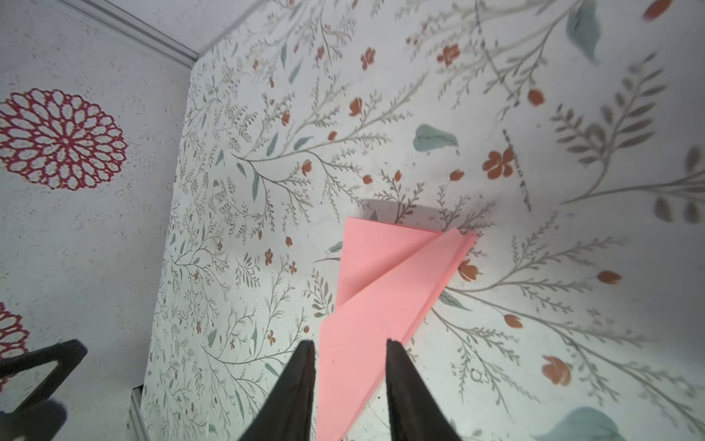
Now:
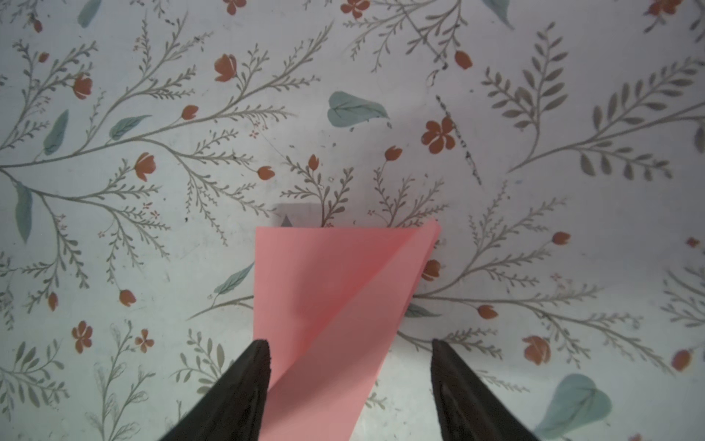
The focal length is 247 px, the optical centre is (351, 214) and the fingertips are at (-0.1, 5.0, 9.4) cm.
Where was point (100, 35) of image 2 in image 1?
[296, 87]
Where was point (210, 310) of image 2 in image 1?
[325, 260]
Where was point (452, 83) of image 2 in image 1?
[520, 119]
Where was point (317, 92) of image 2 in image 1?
[409, 124]
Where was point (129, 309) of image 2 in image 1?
[288, 248]
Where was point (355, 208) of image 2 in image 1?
[420, 213]
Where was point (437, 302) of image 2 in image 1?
[470, 299]
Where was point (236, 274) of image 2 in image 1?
[341, 242]
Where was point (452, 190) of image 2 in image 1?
[502, 212]
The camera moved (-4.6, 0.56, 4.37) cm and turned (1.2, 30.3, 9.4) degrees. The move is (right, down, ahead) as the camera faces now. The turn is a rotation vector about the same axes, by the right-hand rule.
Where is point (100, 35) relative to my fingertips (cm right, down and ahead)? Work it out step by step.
Same point in image 1: (296, 87)
Lens distortion: small, but non-square pixels can throw off triangulation
Estimated depth ≈ 16.2 cm
Right of the camera ≈ -16.6 cm
Down from the camera ≈ -11.1 cm
From the fingertips = (right, down, depth) − fingertips = (-16.6, -11.1, 16.2) − (-0.1, 5.0, 9.4) = (-16.5, -16.1, 6.8) cm
If I closed now, would that point be between the fingertips? no
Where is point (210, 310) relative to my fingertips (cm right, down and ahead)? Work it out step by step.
Same point in image 1: (325, 260)
Lens distortion: small
Without the rotation = (325, 260) rotated by (-1.2, -30.3, -9.4) degrees = (181, 293)
Disparity in x = 181 − 210 = -29 px
Pixels from centre = 181 − 351 = -170 px
Depth = (focal length × move right − pixels from centre × move ahead) / disparity = (247 × (-4.6) − (-170) × 4.37) / (-29) = (-1136.2 − (-742.9)) / (-29) = -393.3 / (-29) = 13.6 cm
Right of the camera ≈ -7.7 cm
Down from the camera ≈ 5.0 cm
From the fingertips = (right, down, depth) − fingertips = (-7.7, 5.0, 13.6) − (-0.1, 5.0, 9.4) = (-7.6, 0.0, 4.2) cm
If I closed now, would that point be between the fingertips? no
